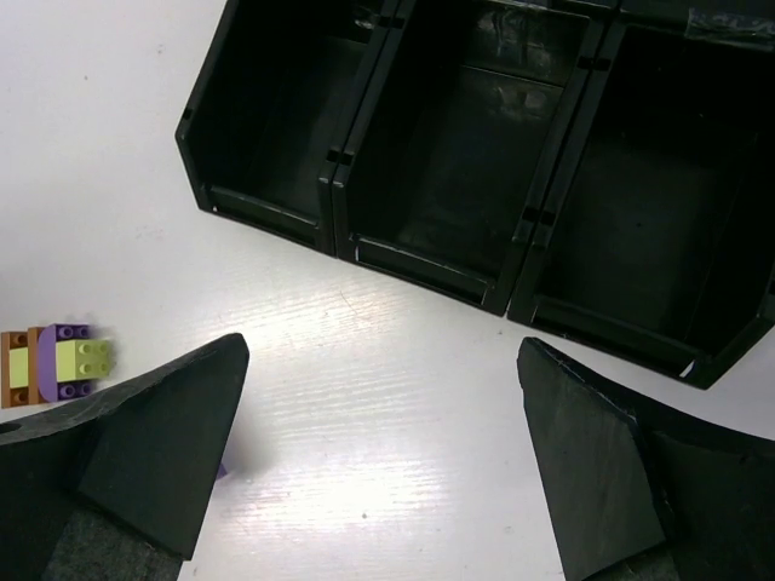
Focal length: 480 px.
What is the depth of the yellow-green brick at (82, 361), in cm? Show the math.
Physical span: about 3.0 cm
Edge pixels: (82, 340), (82, 379)
Span in the image = 379 - 340 = 39 px
Depth = focal length * physical span / span in the image = 480 * 3.0 / 39 = 36.9 cm
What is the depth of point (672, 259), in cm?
30.4
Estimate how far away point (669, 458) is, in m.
0.066
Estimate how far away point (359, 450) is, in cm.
34.0
